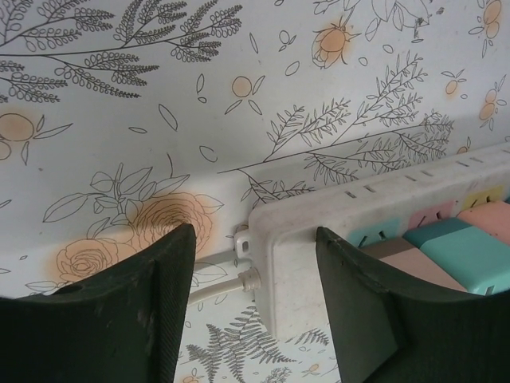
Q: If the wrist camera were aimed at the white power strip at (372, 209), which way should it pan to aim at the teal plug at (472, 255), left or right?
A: Right.
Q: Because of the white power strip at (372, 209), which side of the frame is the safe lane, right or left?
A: Left.
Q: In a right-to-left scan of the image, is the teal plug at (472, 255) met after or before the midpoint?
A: Before.
